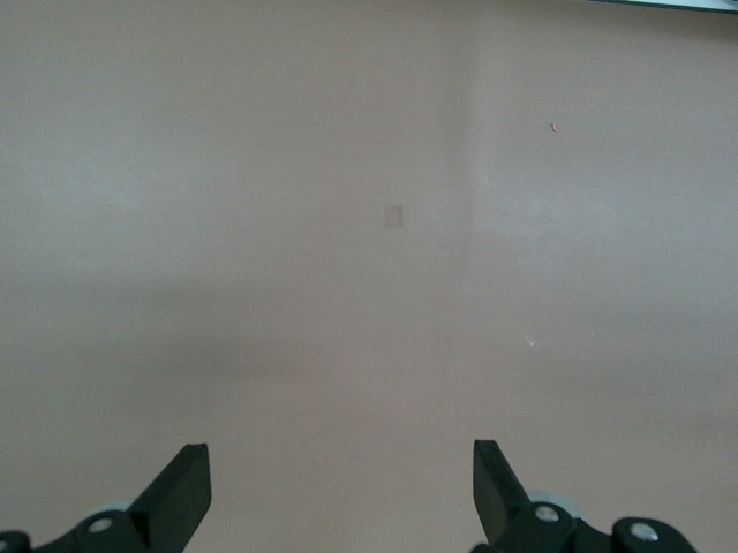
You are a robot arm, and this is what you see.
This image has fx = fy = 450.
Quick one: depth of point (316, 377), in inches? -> Approximately 23.0 in.
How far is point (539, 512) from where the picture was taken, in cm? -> Approximately 10.4 cm.
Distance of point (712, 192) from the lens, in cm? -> Approximately 56.5 cm.
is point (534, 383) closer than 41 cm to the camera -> No.
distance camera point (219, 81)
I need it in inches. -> Approximately 21.2 in.
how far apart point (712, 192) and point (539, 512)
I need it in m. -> Approximately 0.629 m.
